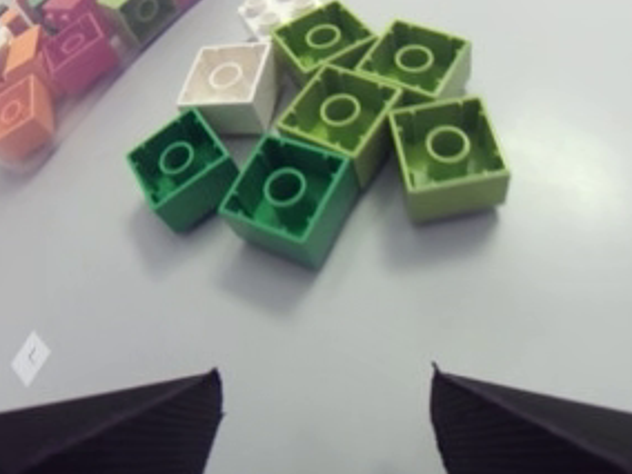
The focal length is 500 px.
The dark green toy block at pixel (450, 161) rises 0.02m from the table.
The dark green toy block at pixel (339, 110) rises 0.02m from the table.
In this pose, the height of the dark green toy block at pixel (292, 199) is 0.02m.
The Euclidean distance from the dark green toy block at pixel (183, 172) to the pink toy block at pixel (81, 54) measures 0.10m.
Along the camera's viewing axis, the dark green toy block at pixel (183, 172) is 0.17m out.
